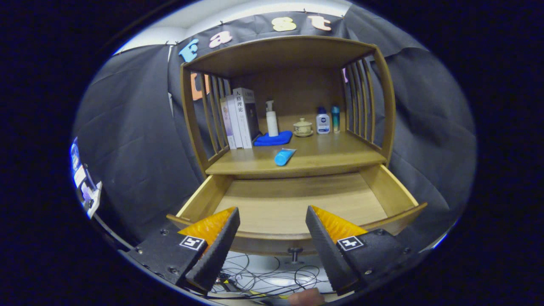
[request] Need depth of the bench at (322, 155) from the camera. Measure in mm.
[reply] 385 millimetres
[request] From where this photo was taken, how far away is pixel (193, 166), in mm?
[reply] 1034 millimetres
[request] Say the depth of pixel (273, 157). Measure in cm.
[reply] 41.1 centimetres
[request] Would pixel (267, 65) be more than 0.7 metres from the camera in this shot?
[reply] no
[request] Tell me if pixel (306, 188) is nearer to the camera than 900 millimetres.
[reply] yes
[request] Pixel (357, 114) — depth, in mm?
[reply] 444 millimetres
